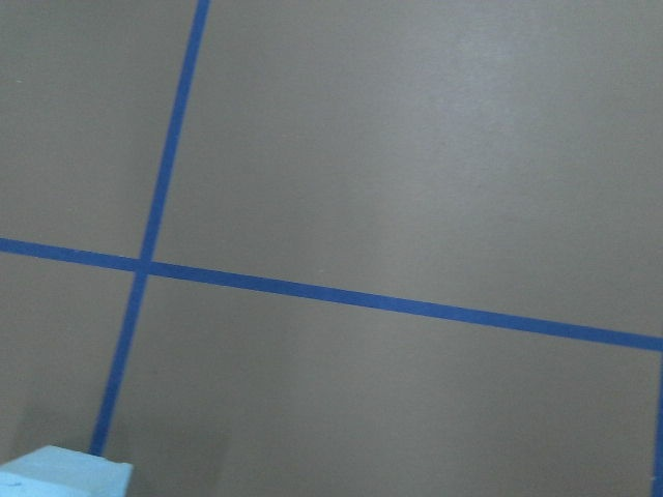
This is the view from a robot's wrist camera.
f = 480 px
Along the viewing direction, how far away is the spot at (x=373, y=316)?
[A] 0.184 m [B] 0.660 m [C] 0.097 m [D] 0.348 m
D
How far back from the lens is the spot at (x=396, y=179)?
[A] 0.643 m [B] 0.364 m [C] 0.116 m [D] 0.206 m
B
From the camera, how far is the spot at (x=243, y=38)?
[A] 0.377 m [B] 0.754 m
A
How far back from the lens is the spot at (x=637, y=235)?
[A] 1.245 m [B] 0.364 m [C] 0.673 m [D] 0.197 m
B
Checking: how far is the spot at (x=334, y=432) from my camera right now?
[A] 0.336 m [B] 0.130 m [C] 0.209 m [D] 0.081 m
A
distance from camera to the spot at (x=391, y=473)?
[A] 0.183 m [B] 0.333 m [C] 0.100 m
B
